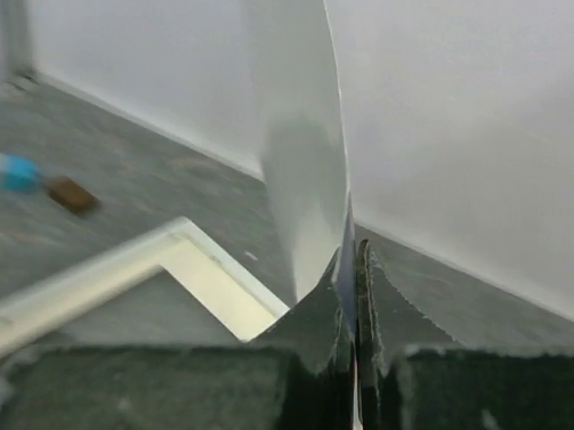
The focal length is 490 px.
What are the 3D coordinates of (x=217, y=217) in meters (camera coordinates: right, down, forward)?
(-0.093, 0.003, 0.711)

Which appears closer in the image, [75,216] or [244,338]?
[244,338]

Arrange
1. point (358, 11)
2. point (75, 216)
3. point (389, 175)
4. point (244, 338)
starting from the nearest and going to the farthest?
point (244, 338)
point (358, 11)
point (75, 216)
point (389, 175)

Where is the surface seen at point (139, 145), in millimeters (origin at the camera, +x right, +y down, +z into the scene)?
(-220, -107, 793)

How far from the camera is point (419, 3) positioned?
57.9 centimetres

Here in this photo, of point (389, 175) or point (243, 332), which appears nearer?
point (243, 332)

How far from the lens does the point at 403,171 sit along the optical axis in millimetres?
709

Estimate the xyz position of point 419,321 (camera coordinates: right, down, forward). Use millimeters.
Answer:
(24, 19, 86)

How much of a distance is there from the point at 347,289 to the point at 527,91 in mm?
577

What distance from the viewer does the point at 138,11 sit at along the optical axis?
29.78 inches

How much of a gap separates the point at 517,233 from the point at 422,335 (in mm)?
681

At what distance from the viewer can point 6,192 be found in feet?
2.201

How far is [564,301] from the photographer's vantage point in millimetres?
702

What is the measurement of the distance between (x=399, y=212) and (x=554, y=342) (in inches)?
11.43

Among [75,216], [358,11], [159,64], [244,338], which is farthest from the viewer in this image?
[159,64]

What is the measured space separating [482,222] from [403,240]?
4.83 inches

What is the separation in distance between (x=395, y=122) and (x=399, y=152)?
0.046 meters

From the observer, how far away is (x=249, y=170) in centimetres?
80.4

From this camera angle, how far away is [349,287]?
10.5 cm

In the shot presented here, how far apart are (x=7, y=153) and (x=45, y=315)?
293 mm

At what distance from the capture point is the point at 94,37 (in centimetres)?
81.5

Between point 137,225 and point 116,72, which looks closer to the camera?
point 137,225

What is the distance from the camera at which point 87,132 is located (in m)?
0.790
